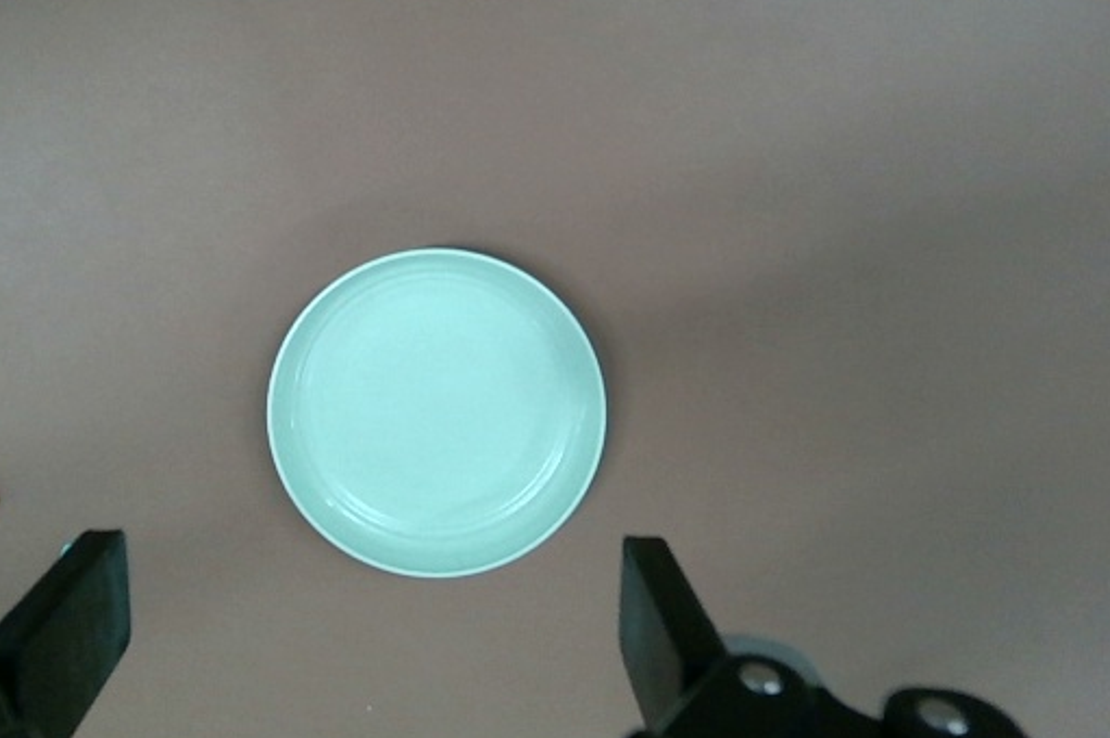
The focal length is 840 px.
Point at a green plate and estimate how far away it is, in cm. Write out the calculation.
Pixel: (439, 391)
Opposite edges: (268, 413), (604, 413)
Apparent size = 604 - 268 = 336 px
True size ~ 19.9 cm
Depth = focal length * true size / apparent size = 840 * 19.9 / 336 = 49.8 cm
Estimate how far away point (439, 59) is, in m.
0.494
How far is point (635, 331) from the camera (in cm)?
50.9
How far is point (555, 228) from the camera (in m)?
0.503
